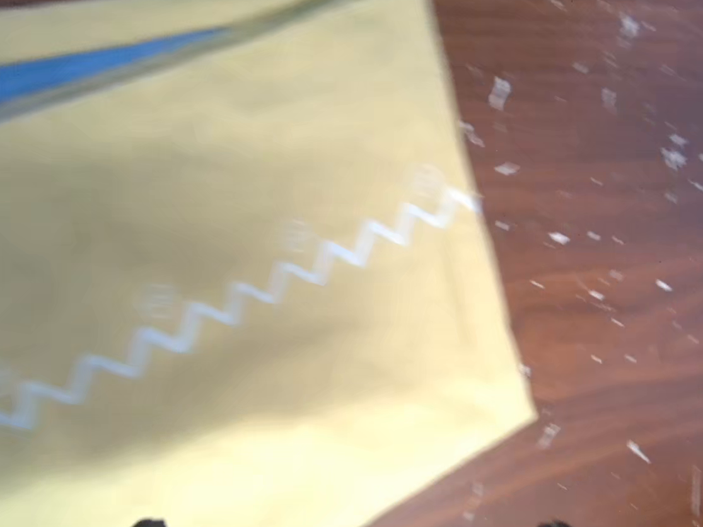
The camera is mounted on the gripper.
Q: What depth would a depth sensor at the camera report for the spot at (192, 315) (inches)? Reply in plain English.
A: Seen from the camera, the spot at (192, 315) lies at a depth of 5.7 inches.
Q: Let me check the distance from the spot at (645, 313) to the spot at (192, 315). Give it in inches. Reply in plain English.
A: A string stretched from the spot at (645, 313) to the spot at (192, 315) would measure 9.3 inches.
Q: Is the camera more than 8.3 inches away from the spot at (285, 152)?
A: no
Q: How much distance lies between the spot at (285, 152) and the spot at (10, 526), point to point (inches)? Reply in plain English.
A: In the real scene, the spot at (285, 152) and the spot at (10, 526) are separated by 5.6 inches, point to point.
